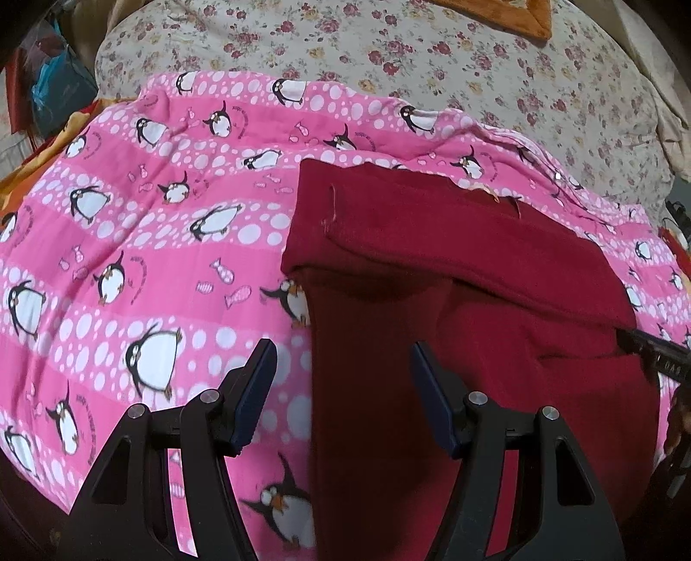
depth of the point at (220, 341)
Options: 6.1 in | 3.4 in
Answer:
6.1 in
The point at (311, 439) is how far from the camera?
Options: 2.3 in | 4.9 in
Answer:
4.9 in
Please report the distance between the lens and the point at (537, 371).
Options: 9.9 in | 5.4 in
Answer:
5.4 in
